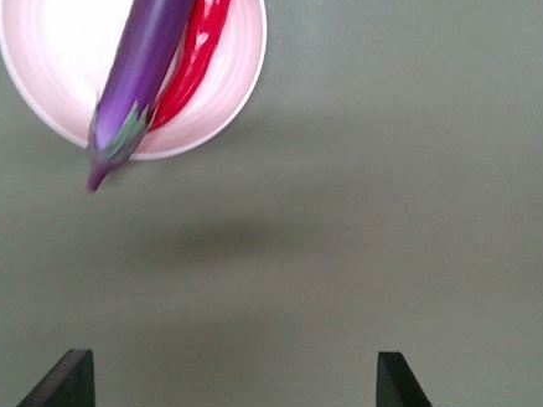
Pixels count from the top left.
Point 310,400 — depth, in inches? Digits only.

19.5

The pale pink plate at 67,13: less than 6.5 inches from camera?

No.

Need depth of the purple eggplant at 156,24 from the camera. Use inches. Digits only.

12.6

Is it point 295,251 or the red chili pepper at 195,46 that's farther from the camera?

point 295,251

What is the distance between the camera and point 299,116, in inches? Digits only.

16.2

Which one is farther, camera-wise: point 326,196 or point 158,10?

point 326,196

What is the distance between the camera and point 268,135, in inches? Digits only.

16.3

